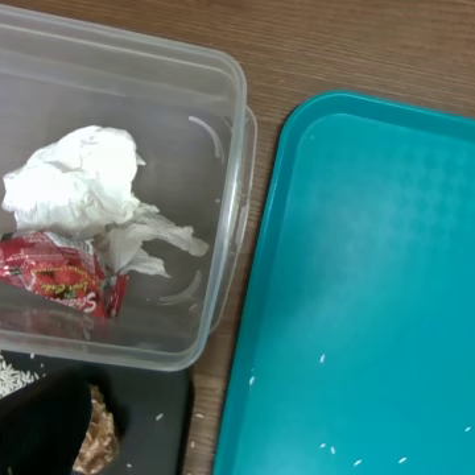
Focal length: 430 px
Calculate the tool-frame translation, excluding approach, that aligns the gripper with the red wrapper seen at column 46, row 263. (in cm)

16.6 left, then 6.9 down

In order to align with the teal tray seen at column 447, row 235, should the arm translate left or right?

right

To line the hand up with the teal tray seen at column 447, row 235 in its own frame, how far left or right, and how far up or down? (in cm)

12.8 right, then 8.3 down

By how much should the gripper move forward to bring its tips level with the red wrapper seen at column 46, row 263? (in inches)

7.0

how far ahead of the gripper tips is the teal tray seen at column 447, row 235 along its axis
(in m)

0.252

